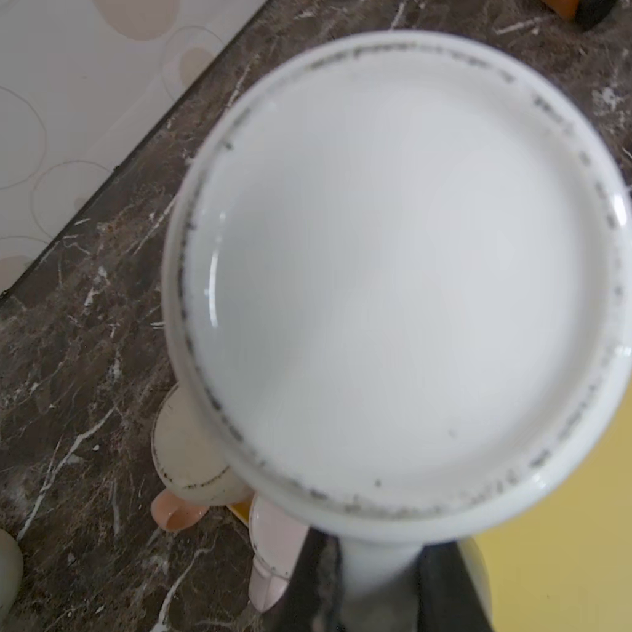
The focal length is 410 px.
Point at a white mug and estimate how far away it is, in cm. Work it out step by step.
Location: (404, 264)
Opposite edges: (262, 79), (547, 493)
Size in pixels = √((547 - 262)² + (493 - 79)²) = 503 px
True size ≈ 7.5 cm
Distance from the camera = focal length · true size / size in pixels = 410 · 7.5 / 503 = 6.1 cm
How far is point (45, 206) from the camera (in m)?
0.498
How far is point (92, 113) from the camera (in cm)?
49.3
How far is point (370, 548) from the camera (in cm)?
6.6
